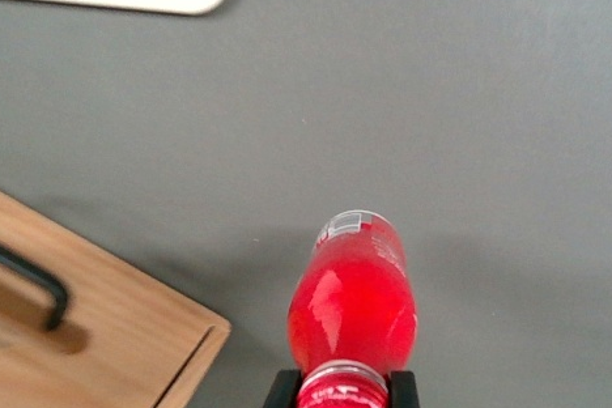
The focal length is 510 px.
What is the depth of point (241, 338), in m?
0.479
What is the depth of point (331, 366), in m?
0.136
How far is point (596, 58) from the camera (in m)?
0.423
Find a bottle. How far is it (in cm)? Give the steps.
Pixel: (352, 321)
Endpoints: (292, 351), (411, 351)
Apparent size = 411 - 292 = 119 px
Real size ≈ 4.0 cm
Distance from the camera = focal length · real size / apparent size = 510 · 4.0 / 119 = 17.1 cm
